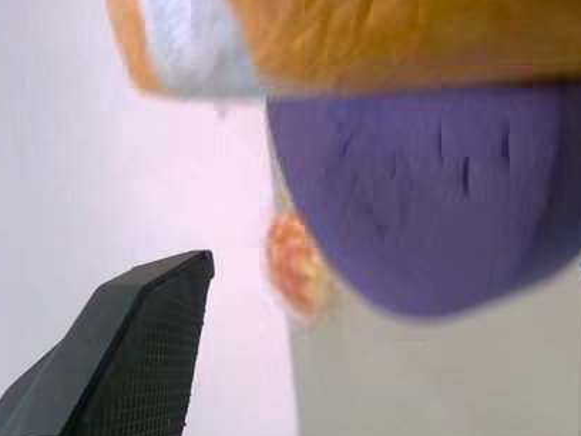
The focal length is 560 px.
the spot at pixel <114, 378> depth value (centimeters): 7
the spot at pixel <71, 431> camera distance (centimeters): 6
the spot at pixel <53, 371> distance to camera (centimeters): 7
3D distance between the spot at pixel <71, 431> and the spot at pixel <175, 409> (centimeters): 3
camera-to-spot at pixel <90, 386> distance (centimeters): 6
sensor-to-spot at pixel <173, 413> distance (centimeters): 8
